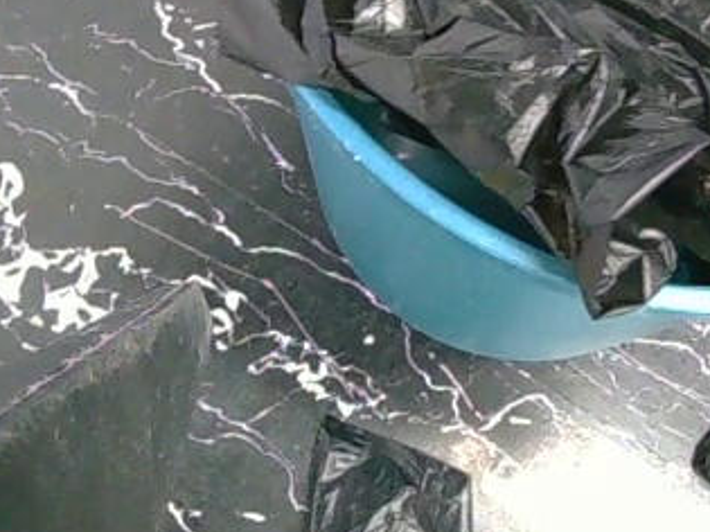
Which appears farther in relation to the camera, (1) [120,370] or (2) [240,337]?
(2) [240,337]

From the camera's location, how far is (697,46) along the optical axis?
0.216 m

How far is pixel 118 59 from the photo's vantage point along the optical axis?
50.5 centimetres

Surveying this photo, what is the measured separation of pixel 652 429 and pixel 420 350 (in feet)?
0.429

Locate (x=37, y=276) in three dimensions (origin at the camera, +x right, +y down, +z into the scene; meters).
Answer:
(-0.161, 0.004, 0.475)

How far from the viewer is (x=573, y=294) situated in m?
0.198

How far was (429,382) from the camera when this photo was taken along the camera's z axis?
465 millimetres

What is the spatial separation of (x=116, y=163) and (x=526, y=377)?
0.816ft

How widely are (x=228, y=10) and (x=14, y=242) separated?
1.003 ft

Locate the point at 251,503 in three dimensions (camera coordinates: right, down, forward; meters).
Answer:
(-0.049, 0.116, 0.450)

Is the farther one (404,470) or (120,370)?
(404,470)

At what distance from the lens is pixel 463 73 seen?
0.184 m

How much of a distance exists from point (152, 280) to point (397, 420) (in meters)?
0.147

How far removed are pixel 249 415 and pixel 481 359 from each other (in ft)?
0.402

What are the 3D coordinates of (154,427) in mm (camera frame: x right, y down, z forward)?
(-28, 23, 132)

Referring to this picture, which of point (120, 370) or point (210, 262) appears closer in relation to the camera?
point (120, 370)

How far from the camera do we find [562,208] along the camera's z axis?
18.7 cm

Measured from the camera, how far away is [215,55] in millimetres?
506

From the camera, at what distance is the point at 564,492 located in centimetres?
45.3

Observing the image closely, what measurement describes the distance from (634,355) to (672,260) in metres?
0.288

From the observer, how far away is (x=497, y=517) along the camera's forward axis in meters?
0.449
